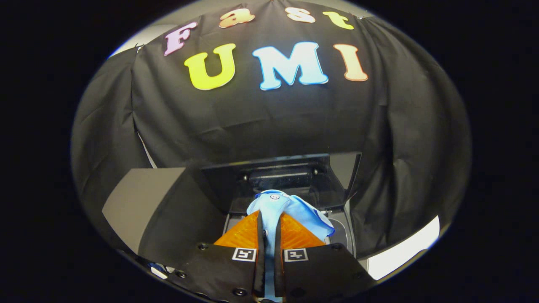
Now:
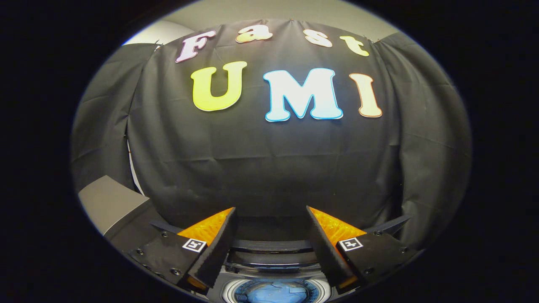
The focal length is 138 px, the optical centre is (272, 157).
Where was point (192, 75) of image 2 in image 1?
[185, 63]
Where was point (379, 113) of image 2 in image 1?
[365, 77]
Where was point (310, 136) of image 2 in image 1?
[301, 99]
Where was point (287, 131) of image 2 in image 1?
[281, 97]
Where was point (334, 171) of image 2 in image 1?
[326, 127]
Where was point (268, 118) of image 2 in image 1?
[262, 87]
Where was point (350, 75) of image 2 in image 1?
[334, 45]
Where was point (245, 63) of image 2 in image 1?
[233, 44]
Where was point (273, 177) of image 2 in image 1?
[274, 136]
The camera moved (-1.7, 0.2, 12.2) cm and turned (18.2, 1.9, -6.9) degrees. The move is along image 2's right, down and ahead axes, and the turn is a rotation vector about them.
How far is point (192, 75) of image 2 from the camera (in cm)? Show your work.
Same point in image 1: (185, 63)
Lens distortion: too large to triangulate
Estimated depth ≈ 53.9 cm
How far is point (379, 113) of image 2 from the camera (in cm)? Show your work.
Same point in image 1: (365, 77)
Lens distortion: too large to triangulate
Estimated depth ≈ 54.3 cm
